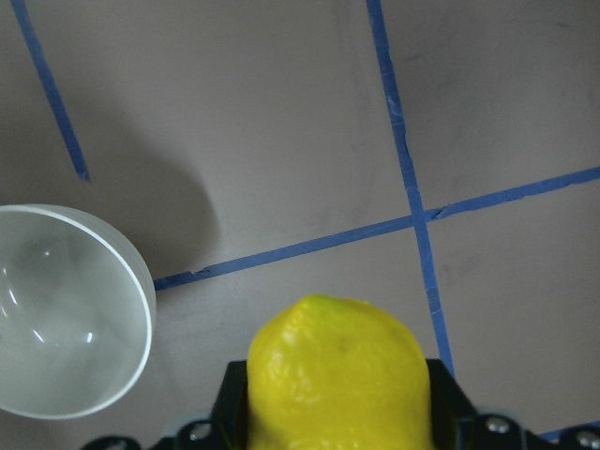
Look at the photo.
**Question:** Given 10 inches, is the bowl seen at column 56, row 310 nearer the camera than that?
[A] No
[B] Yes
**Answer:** A

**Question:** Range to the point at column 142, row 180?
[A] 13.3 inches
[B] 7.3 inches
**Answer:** A

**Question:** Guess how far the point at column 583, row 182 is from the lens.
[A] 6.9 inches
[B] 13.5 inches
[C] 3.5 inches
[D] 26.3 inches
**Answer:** B

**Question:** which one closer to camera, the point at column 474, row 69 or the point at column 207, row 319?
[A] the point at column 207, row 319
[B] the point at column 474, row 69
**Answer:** B

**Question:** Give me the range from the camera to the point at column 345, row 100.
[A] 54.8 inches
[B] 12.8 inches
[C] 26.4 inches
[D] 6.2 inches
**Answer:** B

